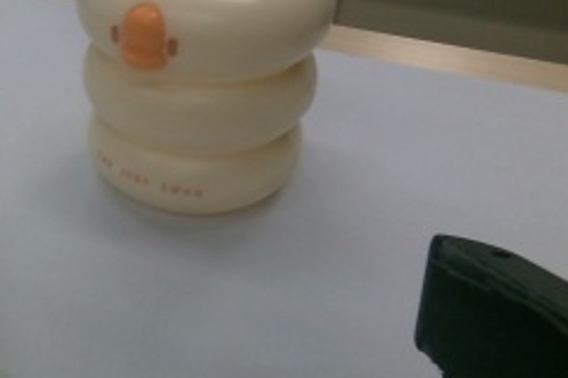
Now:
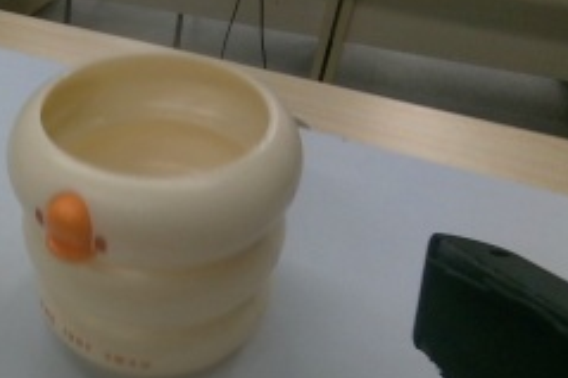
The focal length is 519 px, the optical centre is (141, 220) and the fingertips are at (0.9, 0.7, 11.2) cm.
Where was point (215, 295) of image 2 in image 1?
[263, 117]
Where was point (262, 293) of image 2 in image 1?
[297, 136]
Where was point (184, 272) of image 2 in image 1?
[239, 86]
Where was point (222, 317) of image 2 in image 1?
[266, 148]
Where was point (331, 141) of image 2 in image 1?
[341, 55]
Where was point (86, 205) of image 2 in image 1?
[161, 12]
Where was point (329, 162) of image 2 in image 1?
[340, 70]
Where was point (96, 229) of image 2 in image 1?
[169, 32]
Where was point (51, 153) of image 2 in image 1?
out of view
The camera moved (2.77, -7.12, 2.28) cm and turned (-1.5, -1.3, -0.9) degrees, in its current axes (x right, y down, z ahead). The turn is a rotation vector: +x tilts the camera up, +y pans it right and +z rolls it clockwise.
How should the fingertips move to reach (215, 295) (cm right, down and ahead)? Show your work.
In image 1: (263, 117)
Lens distortion: small
With the camera's turn undone = (263, 117) rotated by (1.5, 1.3, 0.9) degrees = (278, 104)
Disparity in y = 104 - 295 = -191 px
Pixels from centre = 104 - 220 = -116 px
Depth = (focal length * move down - pixels from centre * move ahead) / disparity = (519 * (-7.12) - (-116) * 2.28) / (-191) = (-3695.28 - (-264.48)) / (-191) = -3430.8 / (-191) = 18.0 cm
Right of the camera = (x - centre x) * depth / focal length = (215 - 141) * 18.0 / 519 = 2.6 cm
Down from the camera = (y - centre y) * depth / focal length = (295 - 220) * 18.0 / 519 = 2.6 cm
From the fingertips = (right, down, depth) - fingertips = (2.6, 2.6, 18.0) - (0.9, 0.7, 11.2) = (1.7, 1.9, 6.8) cm
Between the fingers? no
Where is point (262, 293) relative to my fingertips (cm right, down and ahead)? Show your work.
In image 1: (297, 136)
Lens distortion: small
With the camera's turn undone = (297, 136) rotated by (1.5, 1.3, 0.9) degrees = (312, 124)
Disparity in y = 124 - 293 = -169 px
Pixels from centre = 124 - 220 = -96 px
Depth = (focal length * move down - pixels from centre * move ahead) / disparity = (519 * (-7.12) - (-96) * 2.28) / (-169) = (-3695.28 - (-218.88)) / (-169) = -3476.4 / (-169) = 20.6 cm
Right of the camera = (x - centre x) * depth / focal length = (262 - 141) * 20.6 / 519 = 4.8 cm
Down from the camera = (y - centre y) * depth / focal length = (293 - 220) * 20.6 / 519 = 2.9 cm
From the fingertips = (right, down, depth) - fingertips = (4.8, 2.9, 20.6) - (0.9, 0.7, 11.2) = (3.9, 2.2, 9.4) cm
Between the fingers? no
